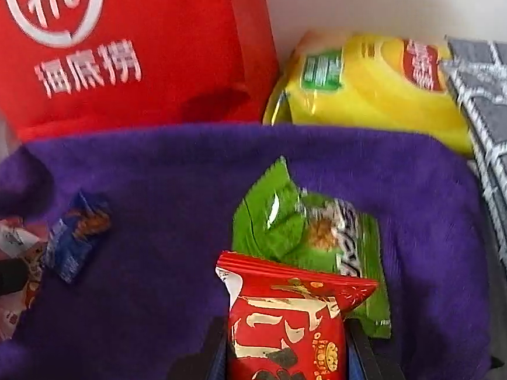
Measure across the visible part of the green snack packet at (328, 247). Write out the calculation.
Real span ≈ 7.7 cm
Opposite edges: (245, 196), (385, 283)
Span in the image = √((385 − 245)² + (283 − 196)²) = 165 px
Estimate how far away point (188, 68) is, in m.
0.19
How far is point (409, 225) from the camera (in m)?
0.18
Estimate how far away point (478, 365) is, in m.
0.12
